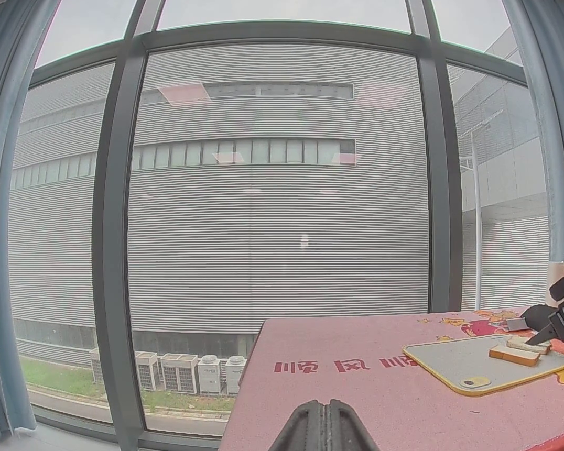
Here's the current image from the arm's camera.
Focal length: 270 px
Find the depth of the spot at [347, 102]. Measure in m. 1.237 m or so.
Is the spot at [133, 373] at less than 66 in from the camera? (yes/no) yes
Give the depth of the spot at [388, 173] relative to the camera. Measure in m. Somewhere near 1.197 m.
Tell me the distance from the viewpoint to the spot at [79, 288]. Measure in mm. I'd estimate 1152 mm.
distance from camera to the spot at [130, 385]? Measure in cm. It's about 107.1 cm away.
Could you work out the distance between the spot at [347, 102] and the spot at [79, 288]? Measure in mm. It comes to 1555 mm.
